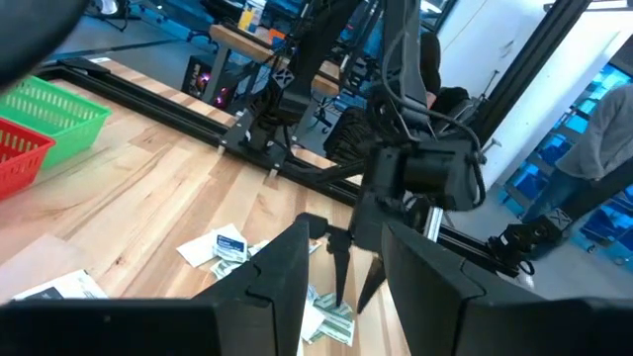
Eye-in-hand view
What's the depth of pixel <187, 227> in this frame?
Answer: about 15.9 inches
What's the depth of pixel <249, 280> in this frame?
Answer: about 2.5 inches
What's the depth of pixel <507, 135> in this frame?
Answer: about 148.0 inches
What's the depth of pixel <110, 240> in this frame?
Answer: about 13.3 inches
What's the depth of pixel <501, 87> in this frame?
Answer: about 21.1 inches
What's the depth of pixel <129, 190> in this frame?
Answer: about 16.3 inches
